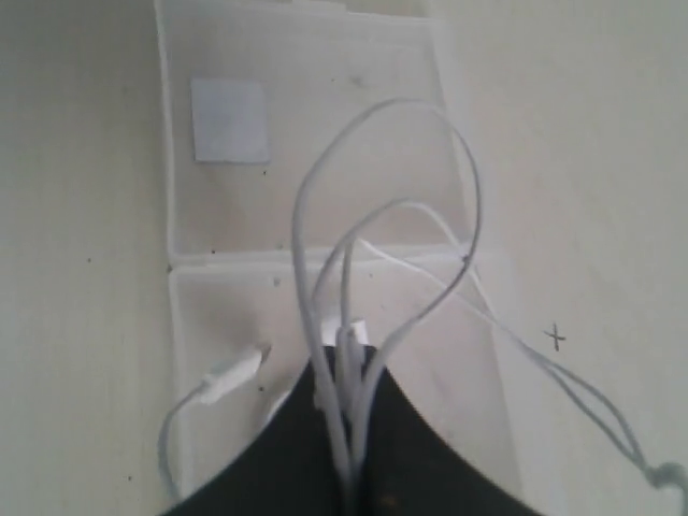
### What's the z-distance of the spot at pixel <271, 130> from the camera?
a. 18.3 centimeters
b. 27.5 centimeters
a. 18.3 centimeters

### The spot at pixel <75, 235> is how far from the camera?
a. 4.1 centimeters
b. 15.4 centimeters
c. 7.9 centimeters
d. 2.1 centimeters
b. 15.4 centimeters

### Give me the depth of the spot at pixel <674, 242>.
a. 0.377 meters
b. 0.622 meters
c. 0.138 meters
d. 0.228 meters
d. 0.228 meters

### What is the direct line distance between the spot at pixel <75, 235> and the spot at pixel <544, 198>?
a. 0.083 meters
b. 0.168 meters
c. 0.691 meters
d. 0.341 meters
b. 0.168 meters

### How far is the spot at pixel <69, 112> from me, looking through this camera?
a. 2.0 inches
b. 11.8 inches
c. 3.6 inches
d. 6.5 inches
d. 6.5 inches

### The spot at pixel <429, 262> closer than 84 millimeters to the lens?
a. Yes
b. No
b. No

